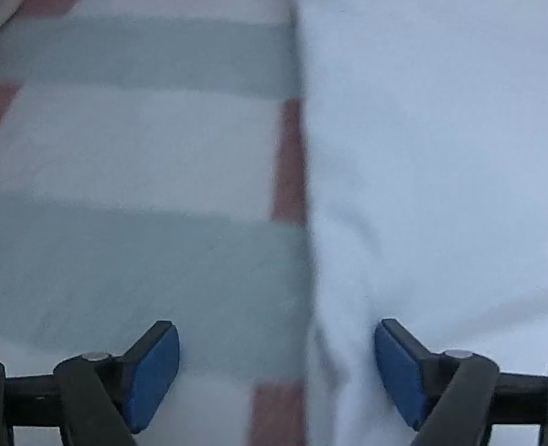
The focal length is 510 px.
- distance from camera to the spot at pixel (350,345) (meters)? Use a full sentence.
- The estimated depth of the spot at pixel (350,345) from the camera is 0.155 m.
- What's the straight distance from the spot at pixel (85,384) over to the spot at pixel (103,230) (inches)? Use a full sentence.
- The straight-line distance between the spot at pixel (85,384) and the spot at pixel (103,230) is 4.4 in.
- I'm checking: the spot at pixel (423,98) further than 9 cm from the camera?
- Yes
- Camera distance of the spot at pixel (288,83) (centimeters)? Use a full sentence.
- Measured from the camera, the spot at pixel (288,83) is 24.6 cm away.
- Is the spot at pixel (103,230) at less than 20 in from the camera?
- Yes
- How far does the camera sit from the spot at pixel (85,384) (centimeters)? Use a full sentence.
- The spot at pixel (85,384) is at a depth of 8.6 cm.
